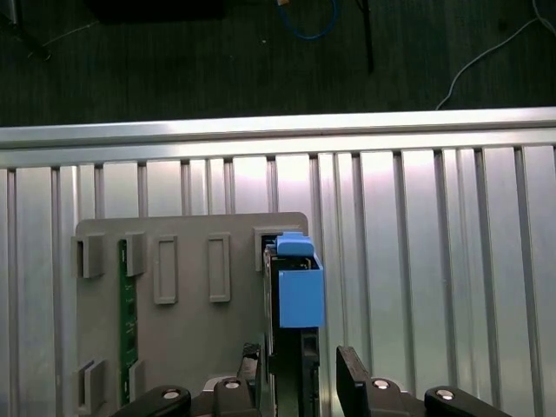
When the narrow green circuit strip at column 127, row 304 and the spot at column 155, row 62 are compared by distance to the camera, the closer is the narrow green circuit strip at column 127, row 304.
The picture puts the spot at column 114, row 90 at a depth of 113.5 cm.
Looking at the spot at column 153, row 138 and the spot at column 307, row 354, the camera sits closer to the spot at column 307, row 354.
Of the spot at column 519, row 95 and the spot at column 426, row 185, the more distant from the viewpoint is the spot at column 519, row 95.
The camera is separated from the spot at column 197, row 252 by 30.2 cm.
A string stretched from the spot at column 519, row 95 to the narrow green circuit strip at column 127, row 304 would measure 142.4 cm.
